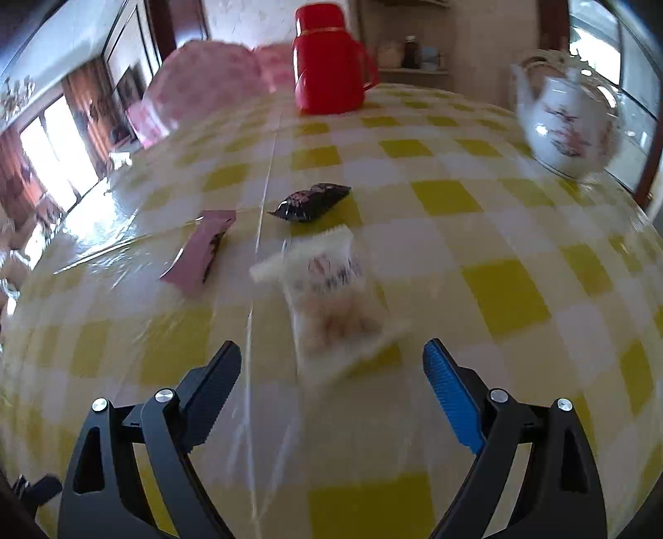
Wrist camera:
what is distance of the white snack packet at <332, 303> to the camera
0.124 meters
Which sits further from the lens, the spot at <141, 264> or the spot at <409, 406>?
The spot at <141, 264>
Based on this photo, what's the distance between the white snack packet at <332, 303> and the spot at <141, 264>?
0.197 meters
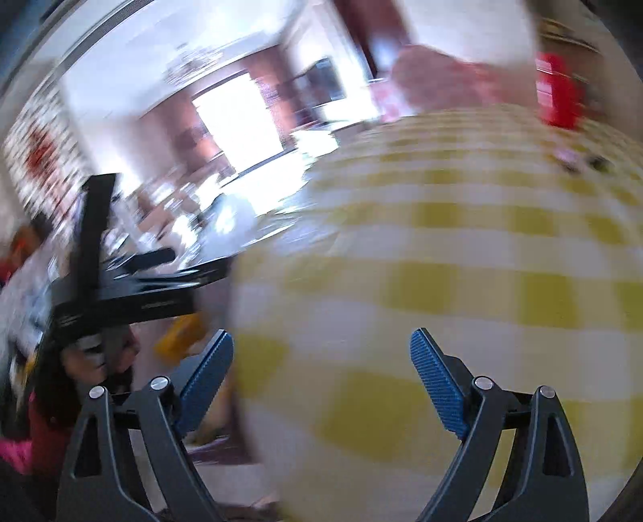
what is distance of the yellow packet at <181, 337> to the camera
0.390 meters
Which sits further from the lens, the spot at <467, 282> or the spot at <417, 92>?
The spot at <417, 92>
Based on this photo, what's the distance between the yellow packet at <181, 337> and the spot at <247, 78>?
5.328 meters
